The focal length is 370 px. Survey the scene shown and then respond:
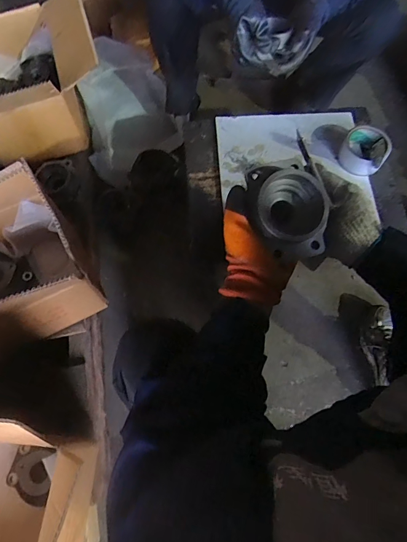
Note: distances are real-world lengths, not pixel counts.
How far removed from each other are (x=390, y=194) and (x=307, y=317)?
0.353 metres

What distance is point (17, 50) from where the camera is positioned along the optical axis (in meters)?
1.049

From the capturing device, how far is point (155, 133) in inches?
42.85

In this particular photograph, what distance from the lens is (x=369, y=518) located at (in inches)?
6.84

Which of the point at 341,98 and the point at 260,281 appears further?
the point at 341,98

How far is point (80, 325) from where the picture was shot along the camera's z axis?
2.584 feet

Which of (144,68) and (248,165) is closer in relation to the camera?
(248,165)

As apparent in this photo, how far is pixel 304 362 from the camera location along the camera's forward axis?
912 millimetres

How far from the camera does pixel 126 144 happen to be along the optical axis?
1065 millimetres

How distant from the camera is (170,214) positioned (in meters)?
0.935

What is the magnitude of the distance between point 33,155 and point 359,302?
35.48 inches

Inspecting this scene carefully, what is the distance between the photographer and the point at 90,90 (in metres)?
1.092

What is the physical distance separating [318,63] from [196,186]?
531mm

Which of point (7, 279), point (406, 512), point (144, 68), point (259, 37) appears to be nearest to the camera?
point (406, 512)

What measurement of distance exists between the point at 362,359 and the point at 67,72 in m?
1.085

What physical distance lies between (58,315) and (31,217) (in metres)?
0.202

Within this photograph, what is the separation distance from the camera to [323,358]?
915mm

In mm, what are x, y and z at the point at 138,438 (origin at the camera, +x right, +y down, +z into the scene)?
(-55, 141, 313)

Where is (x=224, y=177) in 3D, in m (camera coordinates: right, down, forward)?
(0.045, -0.197, 0.783)

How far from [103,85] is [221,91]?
1.368 ft

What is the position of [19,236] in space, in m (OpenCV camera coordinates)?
(-0.382, -0.072, 0.770)

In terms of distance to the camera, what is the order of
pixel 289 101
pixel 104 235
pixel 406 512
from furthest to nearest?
pixel 289 101 > pixel 104 235 > pixel 406 512

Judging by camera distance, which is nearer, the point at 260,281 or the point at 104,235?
the point at 260,281
